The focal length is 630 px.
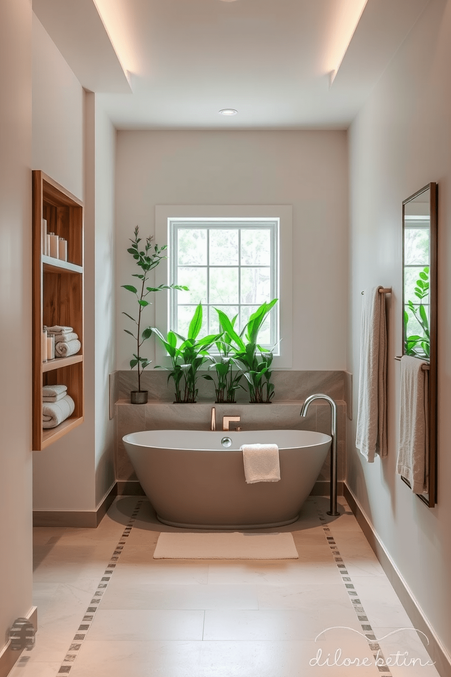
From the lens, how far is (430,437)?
2469 millimetres

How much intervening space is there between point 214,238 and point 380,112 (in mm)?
1687

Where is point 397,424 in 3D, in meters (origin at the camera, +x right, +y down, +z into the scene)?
(0.84, 0.42, 3.11)

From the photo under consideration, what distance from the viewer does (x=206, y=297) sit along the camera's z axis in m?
4.87

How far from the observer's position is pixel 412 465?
2526mm

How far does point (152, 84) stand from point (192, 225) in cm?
125

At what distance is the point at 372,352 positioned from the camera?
3362mm

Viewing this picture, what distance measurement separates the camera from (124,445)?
13.2 ft

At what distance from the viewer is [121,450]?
4612mm

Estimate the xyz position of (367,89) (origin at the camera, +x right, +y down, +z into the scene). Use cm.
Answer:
(85, -149, 378)

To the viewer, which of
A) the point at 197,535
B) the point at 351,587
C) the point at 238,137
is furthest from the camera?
the point at 238,137

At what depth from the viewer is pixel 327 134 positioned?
15.4ft

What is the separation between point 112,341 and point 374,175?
2142 mm

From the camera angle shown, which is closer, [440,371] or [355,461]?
[440,371]

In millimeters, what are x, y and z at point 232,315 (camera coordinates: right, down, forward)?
(52, -179, 4875)

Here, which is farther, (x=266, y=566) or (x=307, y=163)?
(x=307, y=163)

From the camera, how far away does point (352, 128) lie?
14.7 feet

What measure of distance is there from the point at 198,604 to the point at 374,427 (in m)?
1.27

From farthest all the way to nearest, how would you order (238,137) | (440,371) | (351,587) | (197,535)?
1. (238,137)
2. (197,535)
3. (351,587)
4. (440,371)

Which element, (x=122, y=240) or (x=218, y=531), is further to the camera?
(x=122, y=240)

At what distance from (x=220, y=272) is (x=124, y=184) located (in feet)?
3.18

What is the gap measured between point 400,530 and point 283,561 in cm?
71

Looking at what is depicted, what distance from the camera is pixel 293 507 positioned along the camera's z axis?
13.0 ft
